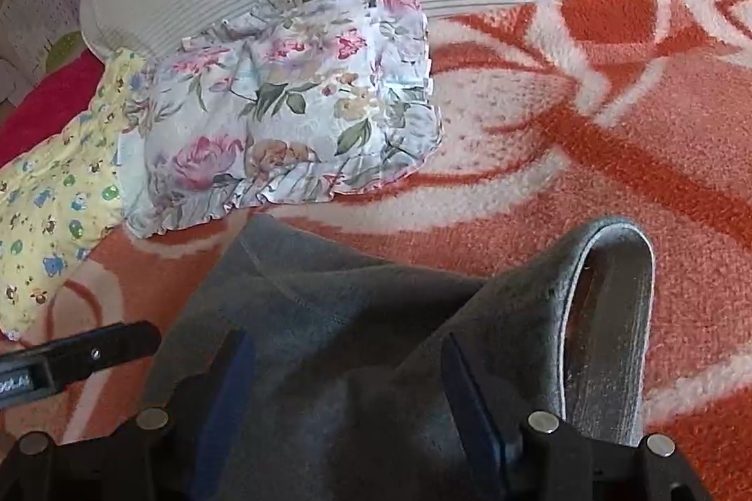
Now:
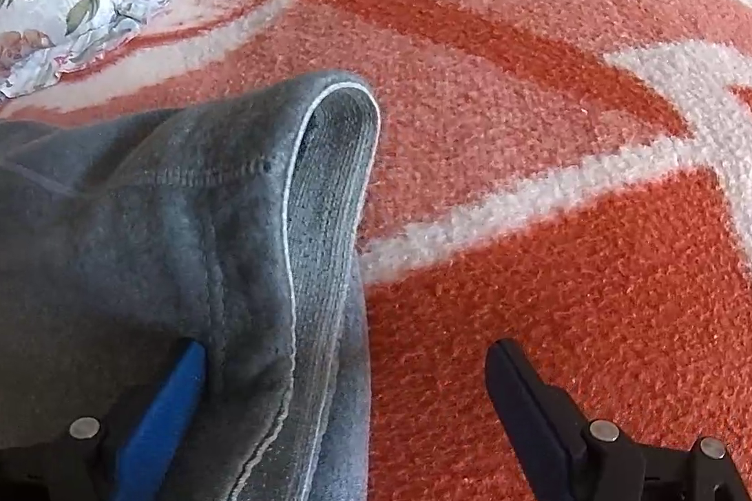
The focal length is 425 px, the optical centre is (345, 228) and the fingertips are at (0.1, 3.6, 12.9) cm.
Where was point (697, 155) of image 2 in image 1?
out of view
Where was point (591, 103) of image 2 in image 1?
out of view
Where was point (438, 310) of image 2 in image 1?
[694, 444]
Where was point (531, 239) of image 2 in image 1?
out of view
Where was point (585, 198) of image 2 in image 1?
out of view
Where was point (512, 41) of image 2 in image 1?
[747, 219]
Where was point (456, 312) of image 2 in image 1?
[706, 446]
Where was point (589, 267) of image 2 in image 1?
out of view
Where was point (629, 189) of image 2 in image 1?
out of view
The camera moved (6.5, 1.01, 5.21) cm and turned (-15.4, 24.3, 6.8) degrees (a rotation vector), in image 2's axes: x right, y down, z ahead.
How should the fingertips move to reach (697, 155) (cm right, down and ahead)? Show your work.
Same point in image 1: out of view, so can't triangulate
Estimated depth ≈ 14.5 cm
Right of the camera ≈ 16.4 cm
Down from the camera ≈ -3.4 cm
Offset = (right, down, depth) − fingertips = (16.4, -3.4, 14.5) − (0.1, 3.6, 12.9) = (16.3, -7.0, 1.6) cm
If I closed now, would that point be between the fingertips? no
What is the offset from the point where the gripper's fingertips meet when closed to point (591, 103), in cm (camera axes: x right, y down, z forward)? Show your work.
Same point in image 1: out of view, so can't triangulate
Estimated depth ≈ 16.8 cm
Right of the camera ≈ 11.5 cm
Down from the camera ≈ -5.8 cm
Offset = (right, down, depth) − fingertips = (11.5, -5.8, 16.8) − (0.1, 3.6, 12.9) = (11.4, -9.4, 3.9) cm
If I closed now, would that point be between the fingertips? no
